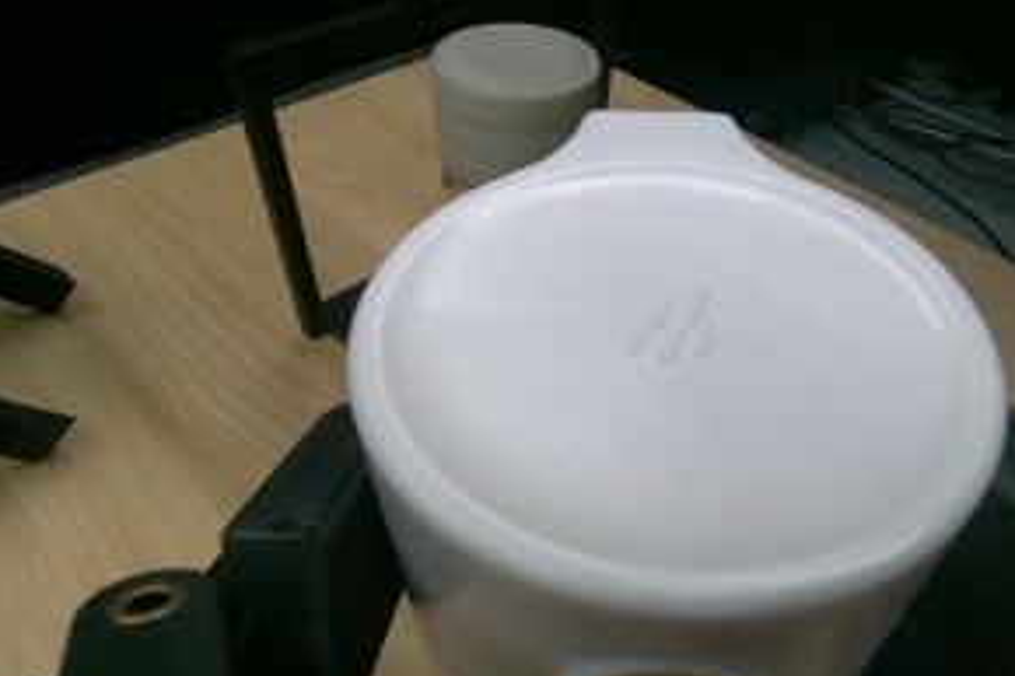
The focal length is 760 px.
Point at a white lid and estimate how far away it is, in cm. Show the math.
Position in the image: (677, 390)
Edge pixels: (425, 224), (934, 552)
Span in the image = sqrt((934 - 425)^2 + (552 - 224)^2) = 606 px
True span ≈ 5.8 cm
Depth = focal length * true span / span in the image = 760 * 5.8 / 606 = 7.3 cm
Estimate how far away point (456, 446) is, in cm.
6.4
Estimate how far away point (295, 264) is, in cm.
33.9
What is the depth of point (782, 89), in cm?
164.3
